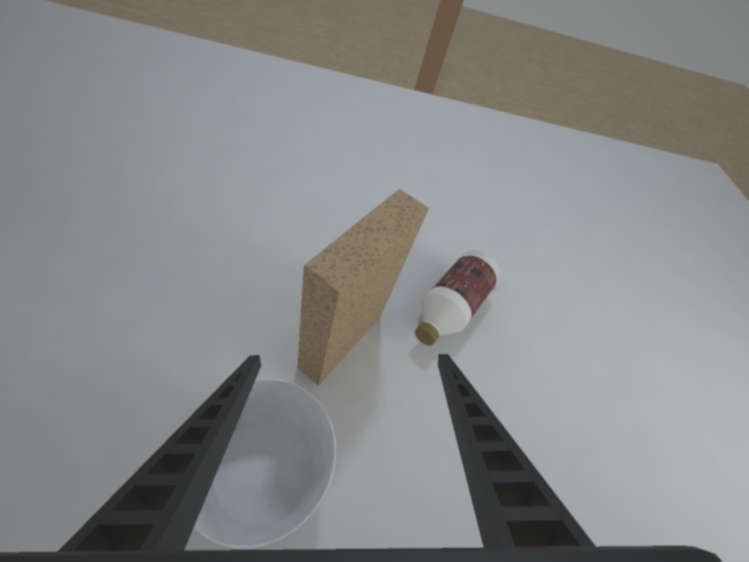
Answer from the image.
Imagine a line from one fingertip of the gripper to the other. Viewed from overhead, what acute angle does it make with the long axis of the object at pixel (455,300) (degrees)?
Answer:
Roughly 51°.
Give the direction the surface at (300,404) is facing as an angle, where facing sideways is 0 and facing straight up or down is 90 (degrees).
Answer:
Roughly 8°.
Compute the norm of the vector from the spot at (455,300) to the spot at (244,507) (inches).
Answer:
Roughly 13 inches.
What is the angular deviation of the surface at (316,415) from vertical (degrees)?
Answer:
Roughly 6°.
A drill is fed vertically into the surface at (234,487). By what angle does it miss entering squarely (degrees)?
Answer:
Roughly 0°.
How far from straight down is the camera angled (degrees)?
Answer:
Roughly 37°.
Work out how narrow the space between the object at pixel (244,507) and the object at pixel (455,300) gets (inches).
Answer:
Roughly 7 inches.
